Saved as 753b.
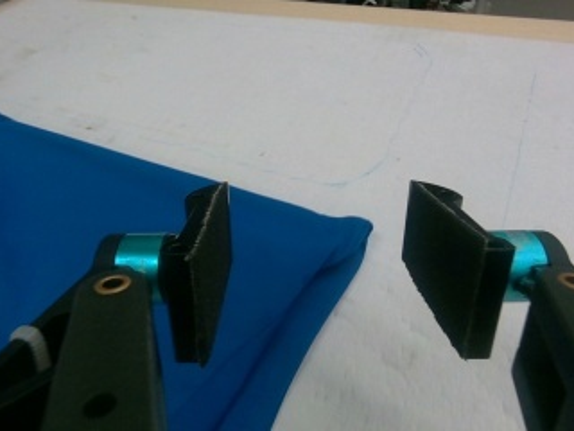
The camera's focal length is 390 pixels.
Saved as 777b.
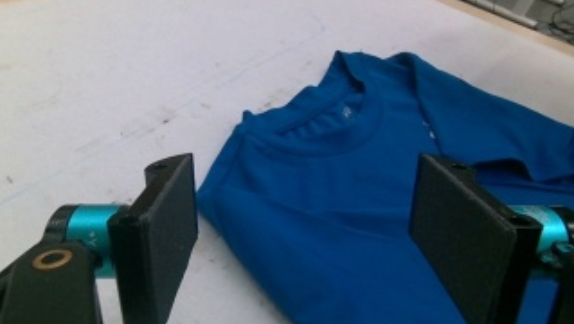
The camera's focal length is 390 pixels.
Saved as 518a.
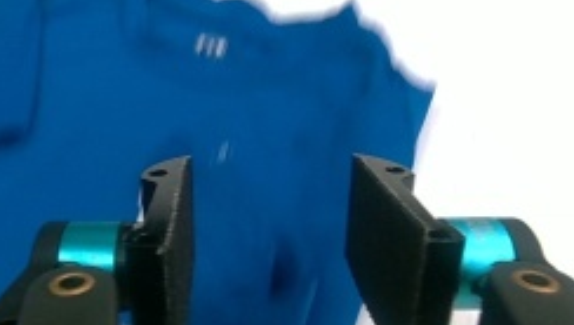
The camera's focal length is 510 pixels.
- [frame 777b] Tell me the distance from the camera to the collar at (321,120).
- Approximately 28.0 cm.
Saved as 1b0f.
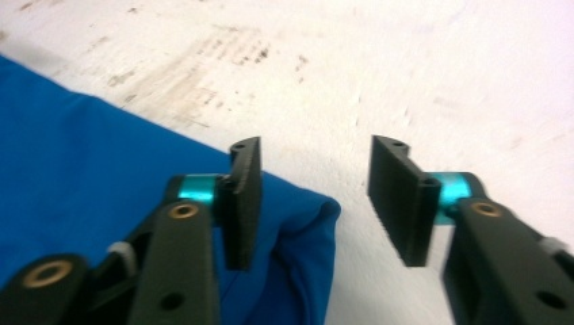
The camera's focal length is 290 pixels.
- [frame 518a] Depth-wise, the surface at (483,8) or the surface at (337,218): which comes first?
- It's the surface at (337,218).
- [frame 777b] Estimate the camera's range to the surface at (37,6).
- About 34.0 cm.
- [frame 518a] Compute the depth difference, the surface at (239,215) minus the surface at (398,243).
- It's 9.6 cm farther away.
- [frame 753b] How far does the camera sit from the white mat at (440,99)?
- 27.3 cm from the camera.
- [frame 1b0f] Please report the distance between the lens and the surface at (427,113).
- The surface at (427,113) sits about 16.6 cm away.
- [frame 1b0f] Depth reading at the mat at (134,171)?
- About 16.6 cm.
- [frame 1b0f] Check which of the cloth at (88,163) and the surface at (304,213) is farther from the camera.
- The cloth at (88,163) lies farther out.
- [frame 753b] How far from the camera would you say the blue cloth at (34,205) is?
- It's 24.8 cm away.
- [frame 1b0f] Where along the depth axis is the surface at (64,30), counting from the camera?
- Maybe 30.5 cm.
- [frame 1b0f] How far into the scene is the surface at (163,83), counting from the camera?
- Roughly 22.1 cm from the viewpoint.
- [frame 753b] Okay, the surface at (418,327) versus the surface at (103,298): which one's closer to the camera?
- The closer one is the surface at (103,298).
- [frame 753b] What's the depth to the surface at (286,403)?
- I'd say 15.8 cm.
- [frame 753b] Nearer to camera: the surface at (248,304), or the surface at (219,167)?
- The nearer one is the surface at (248,304).
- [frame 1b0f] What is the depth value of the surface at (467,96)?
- 16.8 cm.
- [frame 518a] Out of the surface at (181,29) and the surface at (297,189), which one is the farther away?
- That would be the surface at (181,29).
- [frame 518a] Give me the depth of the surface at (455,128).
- I'd say 22.0 cm.
